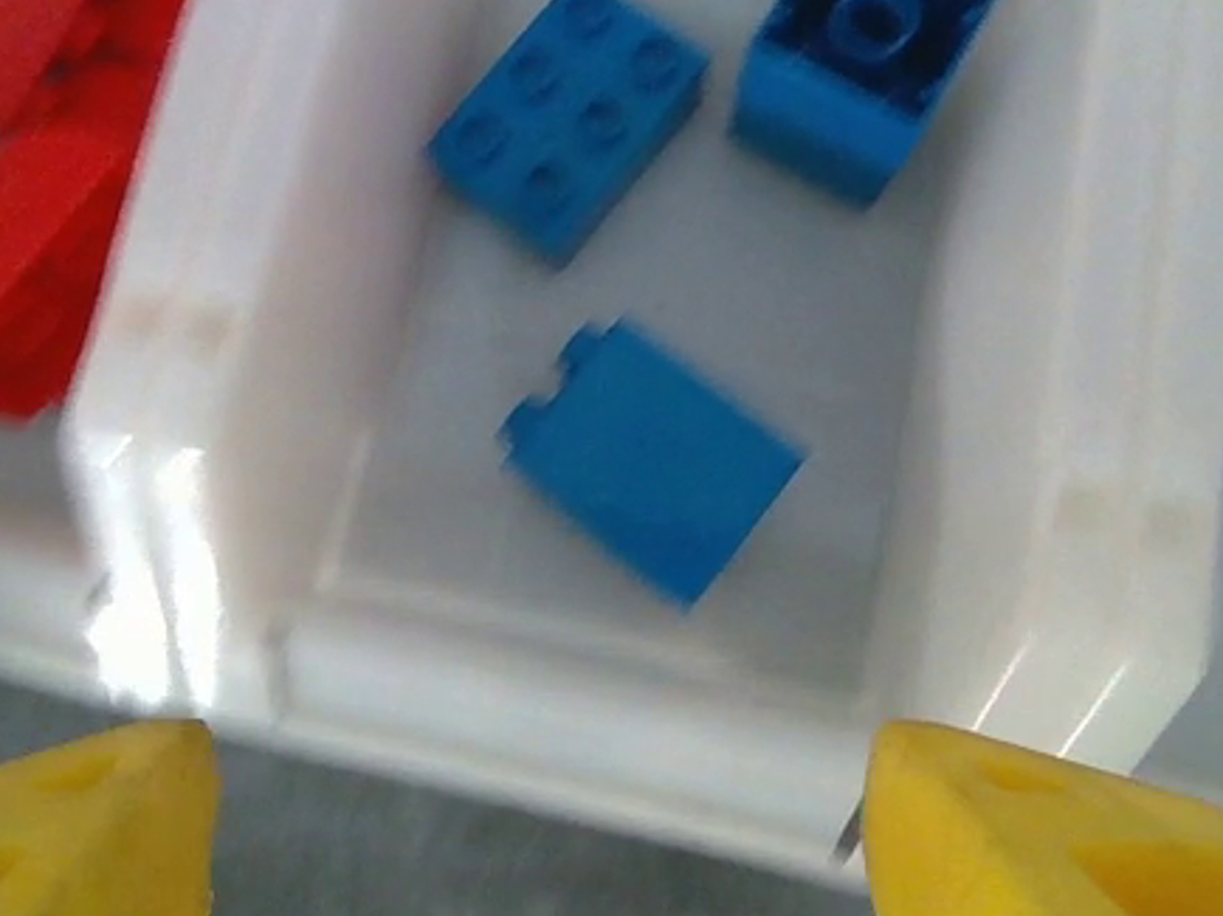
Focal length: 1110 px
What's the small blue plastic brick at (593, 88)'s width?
3.3 centimeters
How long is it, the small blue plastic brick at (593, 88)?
4.8 centimeters
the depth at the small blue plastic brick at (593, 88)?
20.6 centimeters
